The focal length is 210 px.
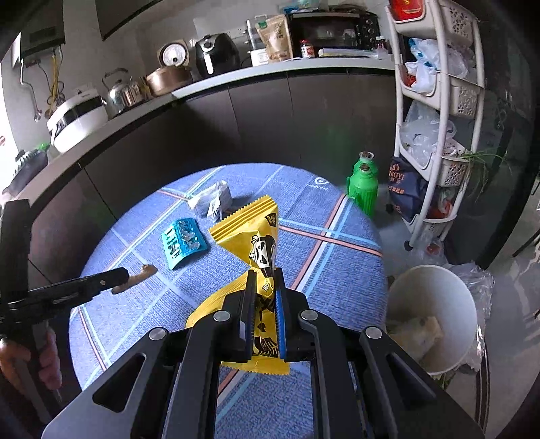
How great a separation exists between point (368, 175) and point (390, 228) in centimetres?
35.6

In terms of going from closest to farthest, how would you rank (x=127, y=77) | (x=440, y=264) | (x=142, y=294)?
(x=142, y=294)
(x=440, y=264)
(x=127, y=77)

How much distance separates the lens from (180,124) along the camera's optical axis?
1.01 m

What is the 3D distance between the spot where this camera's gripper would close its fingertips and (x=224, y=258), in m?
0.16

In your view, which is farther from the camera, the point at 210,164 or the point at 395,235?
the point at 210,164

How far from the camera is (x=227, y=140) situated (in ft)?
3.55

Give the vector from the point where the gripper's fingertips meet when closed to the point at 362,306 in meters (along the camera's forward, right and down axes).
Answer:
(0.059, 0.101, 0.047)

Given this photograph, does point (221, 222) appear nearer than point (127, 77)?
Yes

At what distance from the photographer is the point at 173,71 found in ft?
2.90

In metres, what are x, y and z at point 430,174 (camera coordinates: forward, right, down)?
(0.561, 0.606, -0.190)

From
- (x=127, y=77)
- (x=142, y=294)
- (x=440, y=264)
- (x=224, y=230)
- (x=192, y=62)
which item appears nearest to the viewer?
(x=224, y=230)

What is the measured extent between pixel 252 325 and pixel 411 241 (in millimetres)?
975

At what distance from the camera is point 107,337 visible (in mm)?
208

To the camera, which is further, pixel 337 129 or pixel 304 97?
pixel 337 129

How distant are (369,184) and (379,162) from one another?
1.351ft

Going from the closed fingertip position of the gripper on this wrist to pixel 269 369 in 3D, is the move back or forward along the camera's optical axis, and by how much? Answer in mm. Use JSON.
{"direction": "back", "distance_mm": 35}

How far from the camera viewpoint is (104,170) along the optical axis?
0.55 metres

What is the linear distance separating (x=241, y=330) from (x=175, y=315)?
19.7 cm

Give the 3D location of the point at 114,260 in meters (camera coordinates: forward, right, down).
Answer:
(0.331, -0.298, 0.066)

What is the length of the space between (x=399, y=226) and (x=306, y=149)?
2.144 ft

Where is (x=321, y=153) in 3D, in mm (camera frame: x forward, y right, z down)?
(1072, 314, -405)

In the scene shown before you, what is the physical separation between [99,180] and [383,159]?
137.0cm

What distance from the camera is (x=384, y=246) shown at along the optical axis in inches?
34.24

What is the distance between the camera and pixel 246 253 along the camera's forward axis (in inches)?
4.67

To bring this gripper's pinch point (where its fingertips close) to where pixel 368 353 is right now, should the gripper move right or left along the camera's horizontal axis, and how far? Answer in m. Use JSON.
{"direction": "right", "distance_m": 0.034}

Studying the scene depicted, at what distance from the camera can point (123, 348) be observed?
19.4cm

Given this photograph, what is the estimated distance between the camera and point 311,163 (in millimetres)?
1123
